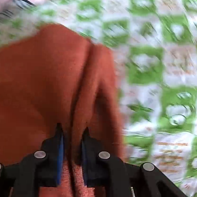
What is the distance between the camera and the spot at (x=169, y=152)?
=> Looks like 12.5 cm.
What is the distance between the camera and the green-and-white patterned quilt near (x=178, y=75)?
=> Looks like 13.1 cm.
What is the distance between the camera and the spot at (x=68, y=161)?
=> Looks like 10.2 cm.
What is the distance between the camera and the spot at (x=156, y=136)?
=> Looks like 13.4 cm.
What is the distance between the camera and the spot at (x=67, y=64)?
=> Looks like 12.2 cm.
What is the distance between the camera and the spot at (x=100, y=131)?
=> Looks like 12.6 cm.
